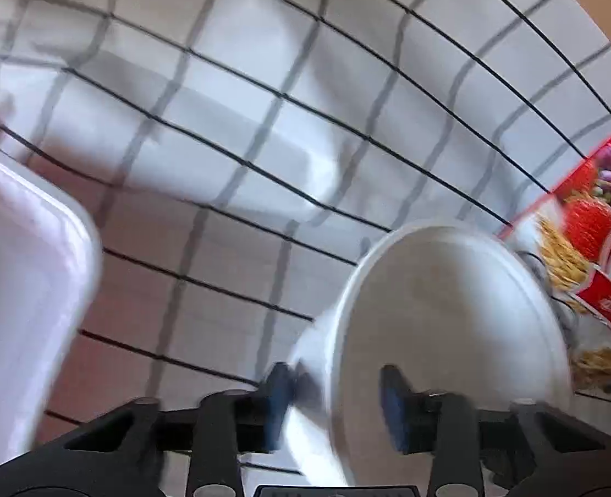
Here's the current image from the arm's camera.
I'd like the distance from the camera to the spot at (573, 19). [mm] 159 millimeters
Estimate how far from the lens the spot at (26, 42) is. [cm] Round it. 14 centimeters
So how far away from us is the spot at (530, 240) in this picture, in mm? 203 millimeters
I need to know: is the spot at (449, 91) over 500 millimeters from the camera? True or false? false
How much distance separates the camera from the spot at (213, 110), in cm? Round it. 17 centimeters
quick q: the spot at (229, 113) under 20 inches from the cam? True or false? true
